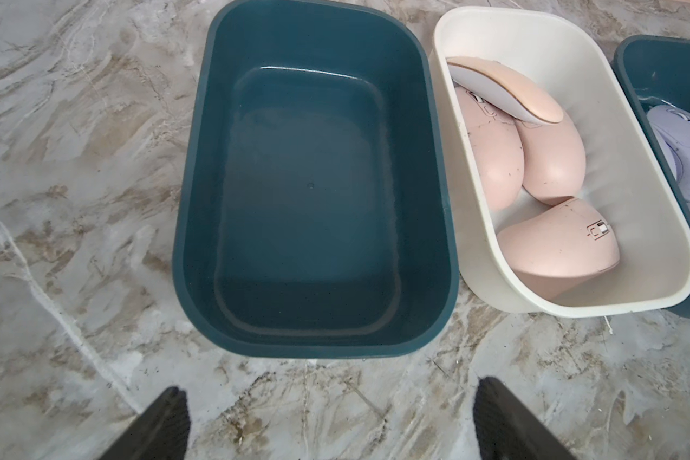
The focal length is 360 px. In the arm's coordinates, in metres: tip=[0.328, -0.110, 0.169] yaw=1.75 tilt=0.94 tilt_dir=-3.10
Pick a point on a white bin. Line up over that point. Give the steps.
White bin: pixel (628, 196)
Going straight down, the gripper lands at: (280, 394)
Offset right in the picture ~ 0.266 m
Offset up in the picture ~ 0.130 m
Picture right, in the arm's axes = (cos(yaw), sin(yaw)) = (cos(1.75), sin(1.75)) = (-0.178, 0.984)
Picture up, in the arm's axes = (-sin(yaw), cos(yaw)) = (-0.984, -0.178)
Move = offset right * picture right + offset up * picture up = 0.266 * (-0.178, 0.984) + 0.130 * (-0.984, -0.178) = (-0.175, 0.239) m
Target = tip + move = (0.328, -0.110) + (-0.175, 0.239) = (0.153, 0.129) m
Distance to move = sqrt((-0.175)**2 + 0.239**2) = 0.296 m
Lined up to begin with (within 0.02 m)? 0.296 >= 0.02, so no
